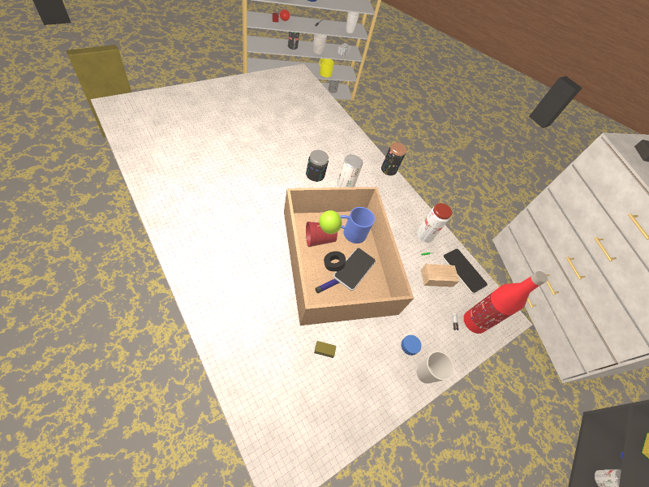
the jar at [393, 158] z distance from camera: 1.3 metres
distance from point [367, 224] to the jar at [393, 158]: 0.3 metres
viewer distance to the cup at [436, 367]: 1.0 metres
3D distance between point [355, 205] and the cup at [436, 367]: 0.6 metres
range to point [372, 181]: 1.3 metres
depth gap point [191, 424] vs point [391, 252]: 0.3 metres
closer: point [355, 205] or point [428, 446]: Point [355, 205]
